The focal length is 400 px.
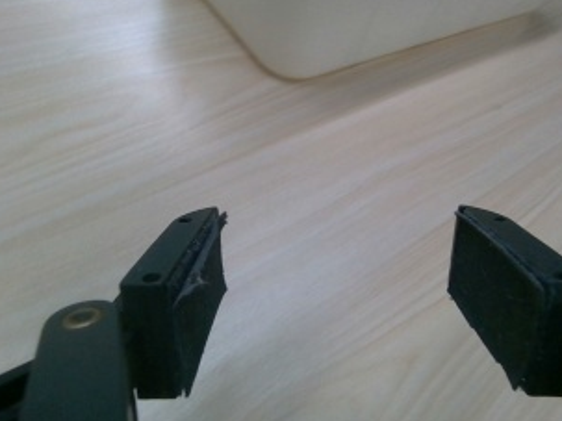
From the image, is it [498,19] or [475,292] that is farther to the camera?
[498,19]

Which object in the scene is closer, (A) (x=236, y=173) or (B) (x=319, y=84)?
(A) (x=236, y=173)

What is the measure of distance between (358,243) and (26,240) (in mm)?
143

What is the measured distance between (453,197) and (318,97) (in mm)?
97

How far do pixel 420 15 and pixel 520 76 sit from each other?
0.329 ft

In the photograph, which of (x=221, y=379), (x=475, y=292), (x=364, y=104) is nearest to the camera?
(x=475, y=292)

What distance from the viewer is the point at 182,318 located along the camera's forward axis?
7.5 centimetres

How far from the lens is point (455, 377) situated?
162 mm

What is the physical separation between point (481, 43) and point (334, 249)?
0.750 ft

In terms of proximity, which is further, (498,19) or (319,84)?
(498,19)

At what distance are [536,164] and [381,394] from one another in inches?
6.93

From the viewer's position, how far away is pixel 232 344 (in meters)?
0.158

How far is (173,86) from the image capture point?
22.8 cm

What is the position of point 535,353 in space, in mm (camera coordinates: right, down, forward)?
(45, 25, 69)

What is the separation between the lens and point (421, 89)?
0.261 m

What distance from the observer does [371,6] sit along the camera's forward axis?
21.5 cm

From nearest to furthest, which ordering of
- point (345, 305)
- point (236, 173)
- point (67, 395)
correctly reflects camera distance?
1. point (67, 395)
2. point (345, 305)
3. point (236, 173)

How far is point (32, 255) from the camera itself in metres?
0.167

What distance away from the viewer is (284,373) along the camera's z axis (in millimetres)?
155

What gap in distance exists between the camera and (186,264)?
79 mm

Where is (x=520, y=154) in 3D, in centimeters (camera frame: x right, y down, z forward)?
(14.8, -3.4, 24.1)

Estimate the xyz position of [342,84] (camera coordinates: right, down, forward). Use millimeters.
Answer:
(39, -79, 251)

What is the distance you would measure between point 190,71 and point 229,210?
9.7 centimetres
